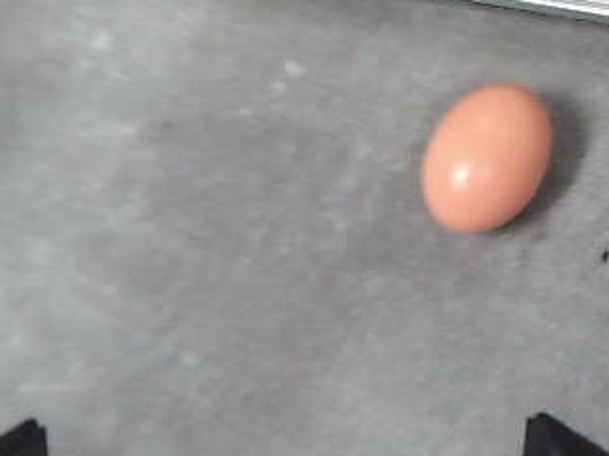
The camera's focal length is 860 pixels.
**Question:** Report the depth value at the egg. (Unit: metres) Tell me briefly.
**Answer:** 0.309 meters or so.

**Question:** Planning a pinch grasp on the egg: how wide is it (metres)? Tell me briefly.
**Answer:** roughly 0.042 meters

